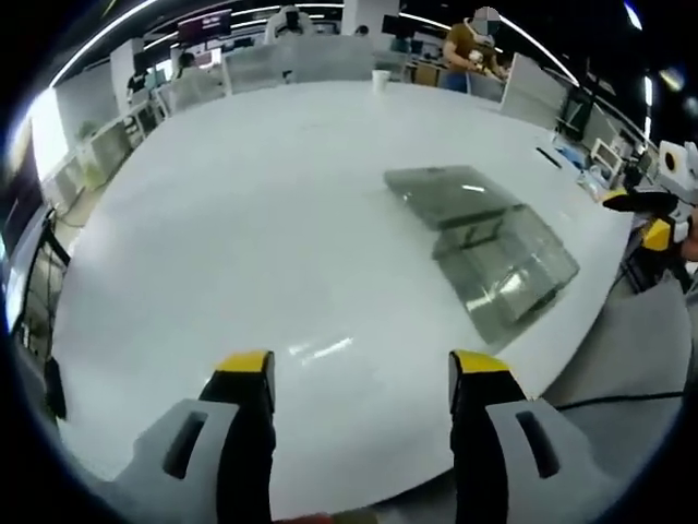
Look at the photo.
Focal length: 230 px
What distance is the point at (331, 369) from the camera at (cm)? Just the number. 16.3
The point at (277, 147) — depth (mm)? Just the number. 372
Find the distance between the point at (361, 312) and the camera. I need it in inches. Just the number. 7.7
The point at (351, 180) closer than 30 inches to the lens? Yes.
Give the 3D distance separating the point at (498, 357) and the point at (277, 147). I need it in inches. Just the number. 17.7
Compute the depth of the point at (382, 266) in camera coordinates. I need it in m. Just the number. 0.226
